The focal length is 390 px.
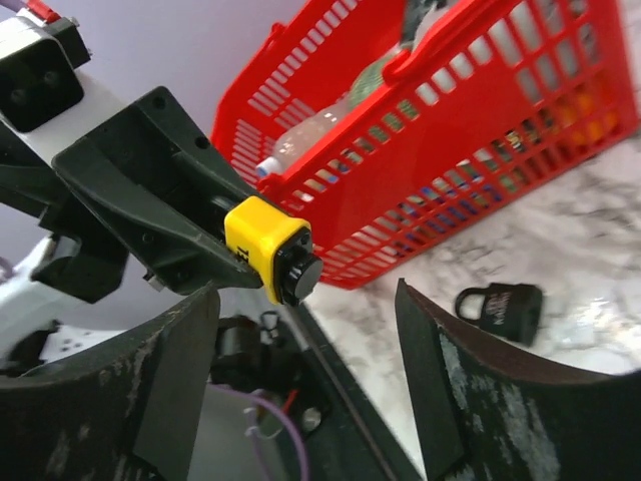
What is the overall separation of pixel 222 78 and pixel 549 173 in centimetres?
50.4

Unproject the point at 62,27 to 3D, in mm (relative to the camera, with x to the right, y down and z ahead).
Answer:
(-130, -107, 194)

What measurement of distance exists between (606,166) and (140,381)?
1.447 feet

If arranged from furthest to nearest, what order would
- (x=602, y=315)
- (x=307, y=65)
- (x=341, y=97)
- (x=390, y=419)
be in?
1. (x=341, y=97)
2. (x=307, y=65)
3. (x=390, y=419)
4. (x=602, y=315)

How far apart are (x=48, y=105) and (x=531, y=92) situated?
0.34 m

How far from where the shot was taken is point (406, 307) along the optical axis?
0.13 metres

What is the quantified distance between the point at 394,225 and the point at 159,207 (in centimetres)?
30.0

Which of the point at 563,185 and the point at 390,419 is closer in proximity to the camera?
the point at 563,185

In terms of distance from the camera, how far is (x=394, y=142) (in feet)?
1.10

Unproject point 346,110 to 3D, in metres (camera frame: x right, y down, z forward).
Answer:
(0.032, -0.183, 0.546)

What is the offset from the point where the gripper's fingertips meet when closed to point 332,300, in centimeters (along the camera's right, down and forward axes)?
(2.0, 6.8, 45.0)

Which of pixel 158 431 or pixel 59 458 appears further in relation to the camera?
pixel 158 431

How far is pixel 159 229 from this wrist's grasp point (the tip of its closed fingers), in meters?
0.09

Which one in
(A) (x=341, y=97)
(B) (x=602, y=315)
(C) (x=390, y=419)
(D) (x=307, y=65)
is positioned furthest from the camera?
(A) (x=341, y=97)

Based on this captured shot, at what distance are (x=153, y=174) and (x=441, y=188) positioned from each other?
28.0 centimetres

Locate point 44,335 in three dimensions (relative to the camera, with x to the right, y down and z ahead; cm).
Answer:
(-33.4, 11.1, 46.6)

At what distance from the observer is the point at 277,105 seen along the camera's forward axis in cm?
62.1

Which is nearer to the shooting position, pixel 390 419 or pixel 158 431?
pixel 158 431

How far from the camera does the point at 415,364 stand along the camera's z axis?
0.12 m

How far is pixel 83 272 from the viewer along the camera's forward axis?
31.9 cm

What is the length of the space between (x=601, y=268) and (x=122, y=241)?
0.38 metres

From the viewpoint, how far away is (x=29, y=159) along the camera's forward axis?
0.25 m

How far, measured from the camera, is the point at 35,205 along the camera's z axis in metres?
0.28

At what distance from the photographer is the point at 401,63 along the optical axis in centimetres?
26.7

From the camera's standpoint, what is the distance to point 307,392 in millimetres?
542

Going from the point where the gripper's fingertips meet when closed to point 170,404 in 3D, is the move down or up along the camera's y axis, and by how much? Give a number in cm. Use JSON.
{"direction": "down", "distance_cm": 2.1}

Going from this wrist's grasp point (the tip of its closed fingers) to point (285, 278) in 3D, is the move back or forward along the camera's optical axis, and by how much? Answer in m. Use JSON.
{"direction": "forward", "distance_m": 0.034}
